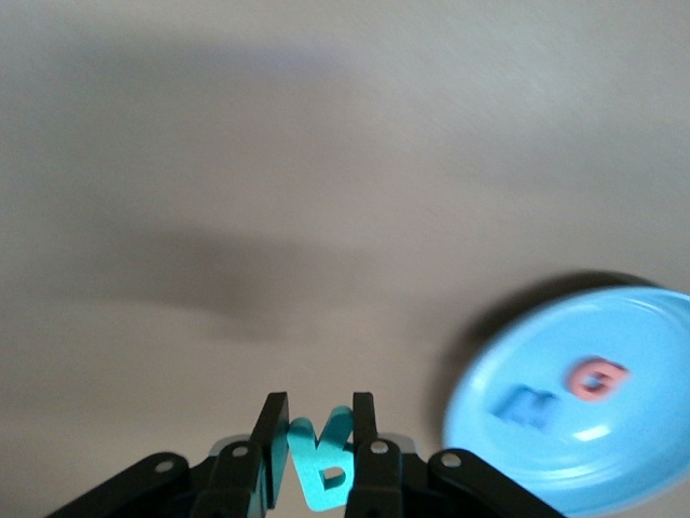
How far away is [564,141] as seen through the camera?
0.220m

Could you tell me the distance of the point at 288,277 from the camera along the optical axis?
0.803ft

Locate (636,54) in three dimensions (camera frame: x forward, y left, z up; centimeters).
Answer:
(20.4, -14.3, 10.2)

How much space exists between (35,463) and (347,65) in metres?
0.342

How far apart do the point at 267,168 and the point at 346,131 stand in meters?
0.045

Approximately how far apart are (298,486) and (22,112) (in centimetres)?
29.5

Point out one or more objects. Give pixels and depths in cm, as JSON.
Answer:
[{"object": "blue plate", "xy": [636, 460], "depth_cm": 30.6}]

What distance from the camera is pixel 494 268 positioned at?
0.248 meters

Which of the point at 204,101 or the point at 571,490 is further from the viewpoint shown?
the point at 571,490

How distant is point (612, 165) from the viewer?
227 millimetres

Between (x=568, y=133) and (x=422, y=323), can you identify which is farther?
(x=422, y=323)

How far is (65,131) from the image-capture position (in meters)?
0.207

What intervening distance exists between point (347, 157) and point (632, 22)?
5.93 inches

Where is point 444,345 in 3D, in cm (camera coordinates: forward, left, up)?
(26.9, -6.2, -5.5)

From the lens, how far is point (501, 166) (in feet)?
0.735

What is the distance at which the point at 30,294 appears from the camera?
24.2cm

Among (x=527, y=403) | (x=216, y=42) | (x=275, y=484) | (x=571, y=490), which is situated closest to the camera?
(x=275, y=484)

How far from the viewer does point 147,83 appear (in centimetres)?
20.0
